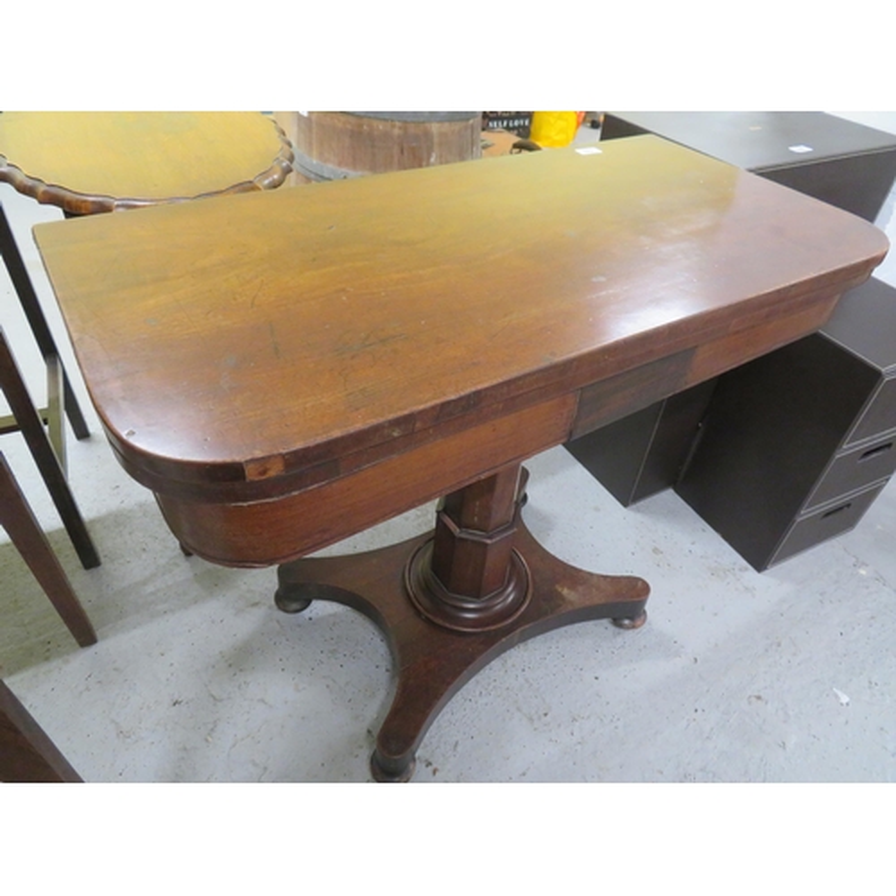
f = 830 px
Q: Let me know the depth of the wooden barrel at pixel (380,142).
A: 211.8 centimeters
